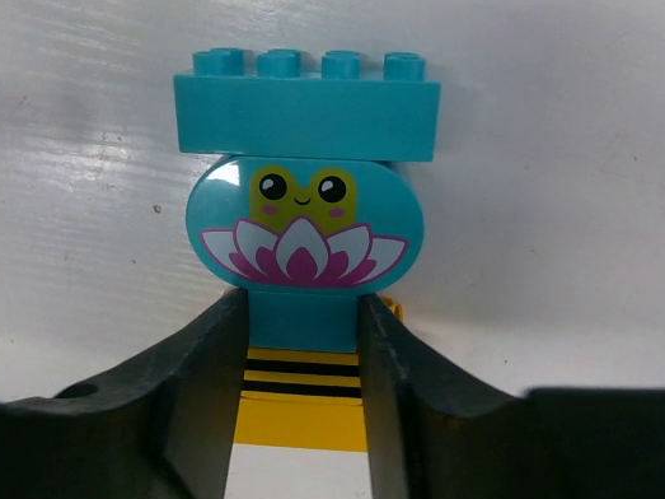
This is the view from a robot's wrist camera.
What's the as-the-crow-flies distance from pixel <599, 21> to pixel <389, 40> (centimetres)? 5.7 centimeters
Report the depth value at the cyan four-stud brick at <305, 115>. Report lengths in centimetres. 11.9 centimeters
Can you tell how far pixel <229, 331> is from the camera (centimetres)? 11.7 centimeters
